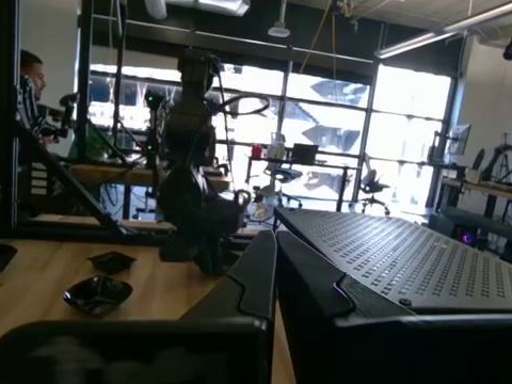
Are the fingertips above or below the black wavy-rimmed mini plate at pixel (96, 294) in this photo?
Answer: Above.
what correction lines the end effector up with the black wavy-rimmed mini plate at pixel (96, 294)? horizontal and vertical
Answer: 22 centimetres left, 25 centimetres down.
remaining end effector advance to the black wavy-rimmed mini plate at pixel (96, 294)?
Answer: Approx. 30 centimetres.
